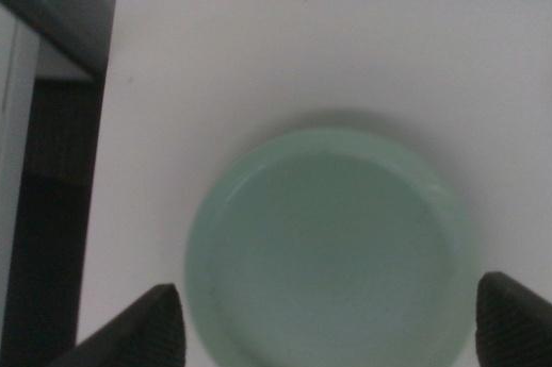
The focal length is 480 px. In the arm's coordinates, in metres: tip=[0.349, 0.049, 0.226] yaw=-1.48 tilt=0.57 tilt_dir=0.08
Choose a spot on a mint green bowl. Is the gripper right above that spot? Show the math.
Mint green bowl: pixel (329, 255)
Where the gripper would land: (328, 292)
Gap right in the picture ≈ 0.001 m
Gap up in the picture ≈ 0.024 m
Picture right, in the arm's axes = (cos(yaw), sin(yaw)) = (cos(-1.48), sin(-1.48)) = (0.091, -0.996)
Picture up, in the arm's axes = (-sin(yaw), cos(yaw)) = (0.996, 0.091)
Move = gap right · picture right + gap up · picture up = 0.001 · (0.091, -0.996) + 0.024 · (0.996, 0.091) = (0.024, 0.001) m
New position = tip + move = (0.349, 0.049) + (0.024, 0.001) = (0.373, 0.050) m
Distance to move = √(0.024² + 0.001²) = 0.024 m
Lined up (within 0.02 m)? 0.024 ≥ 0.02, so no
